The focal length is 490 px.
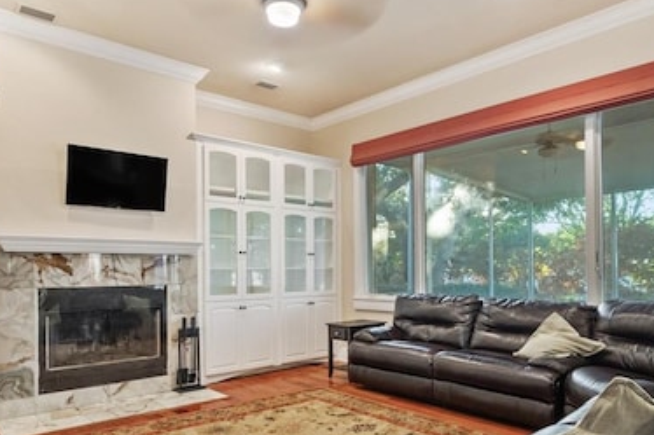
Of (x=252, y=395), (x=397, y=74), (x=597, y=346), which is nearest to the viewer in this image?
(x=597, y=346)

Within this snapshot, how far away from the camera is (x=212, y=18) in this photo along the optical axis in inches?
160

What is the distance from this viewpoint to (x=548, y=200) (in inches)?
177

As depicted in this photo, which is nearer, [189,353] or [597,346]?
[597,346]

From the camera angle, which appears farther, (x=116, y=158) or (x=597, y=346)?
(x=116, y=158)

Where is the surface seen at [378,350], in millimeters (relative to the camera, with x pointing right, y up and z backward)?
(468, -1232, -4367)

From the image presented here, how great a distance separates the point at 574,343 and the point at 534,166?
1.77m

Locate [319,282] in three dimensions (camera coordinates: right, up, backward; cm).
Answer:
(-10, -82, -594)

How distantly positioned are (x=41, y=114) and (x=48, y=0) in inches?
33.4

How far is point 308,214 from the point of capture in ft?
19.4

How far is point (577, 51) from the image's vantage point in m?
4.29

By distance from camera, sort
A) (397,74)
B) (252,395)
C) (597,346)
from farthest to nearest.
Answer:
(397,74) → (252,395) → (597,346)

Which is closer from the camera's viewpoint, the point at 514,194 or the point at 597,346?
the point at 597,346

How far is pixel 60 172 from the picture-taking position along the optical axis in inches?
160

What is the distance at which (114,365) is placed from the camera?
4.21 m

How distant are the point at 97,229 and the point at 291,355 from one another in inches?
98.1

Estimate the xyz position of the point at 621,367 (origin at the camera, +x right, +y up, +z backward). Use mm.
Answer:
(2051, -1061, -3352)

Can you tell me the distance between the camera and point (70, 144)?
4132mm

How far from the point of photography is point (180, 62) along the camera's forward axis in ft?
15.7

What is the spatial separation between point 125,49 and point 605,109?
13.4 ft

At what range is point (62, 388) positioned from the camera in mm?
3865

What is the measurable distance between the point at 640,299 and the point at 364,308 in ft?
9.26

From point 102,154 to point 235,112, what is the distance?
6.65ft
